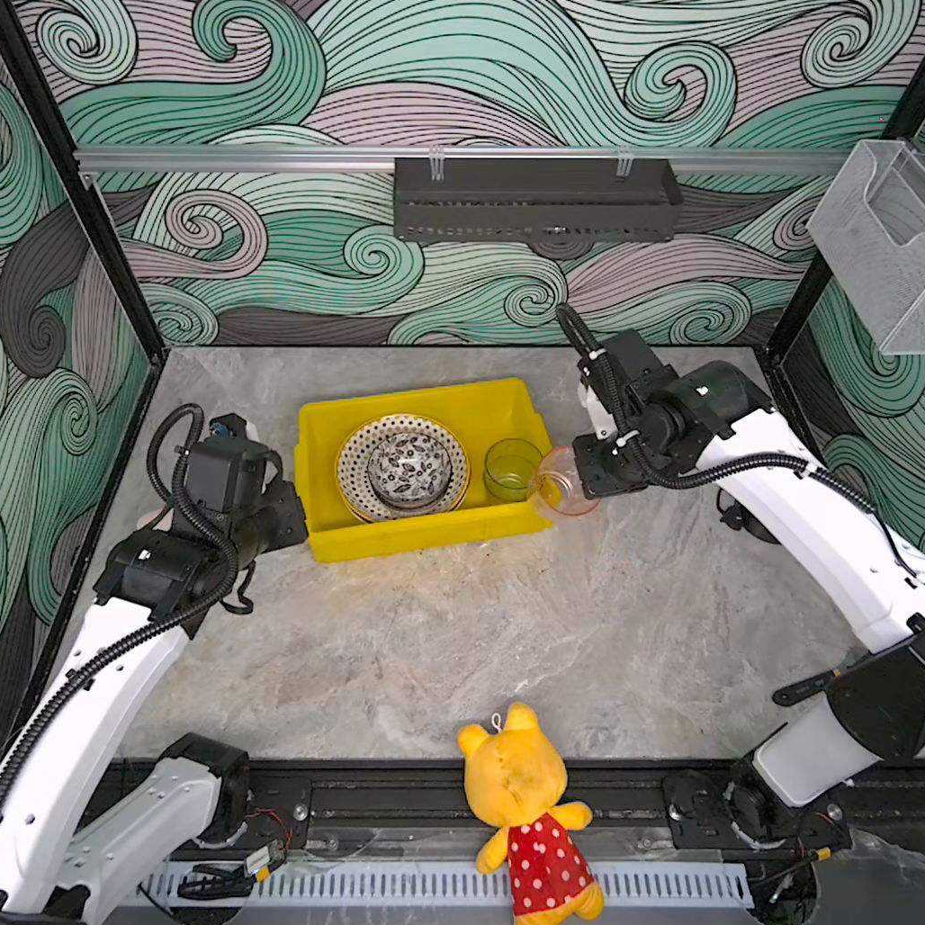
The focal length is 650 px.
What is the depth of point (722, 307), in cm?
121.2
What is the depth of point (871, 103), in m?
0.924
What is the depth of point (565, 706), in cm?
83.2
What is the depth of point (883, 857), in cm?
72.1
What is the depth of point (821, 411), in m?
1.143
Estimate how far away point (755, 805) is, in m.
0.647
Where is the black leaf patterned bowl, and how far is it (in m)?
(408, 470), 0.961 m
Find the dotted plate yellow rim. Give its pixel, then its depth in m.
(394, 467), 0.959 m
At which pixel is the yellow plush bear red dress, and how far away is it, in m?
(516, 777), 0.703 m
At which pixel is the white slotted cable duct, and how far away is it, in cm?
(676, 884), 71.2 cm
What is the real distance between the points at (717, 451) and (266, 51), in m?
0.766
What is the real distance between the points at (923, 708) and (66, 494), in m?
1.043
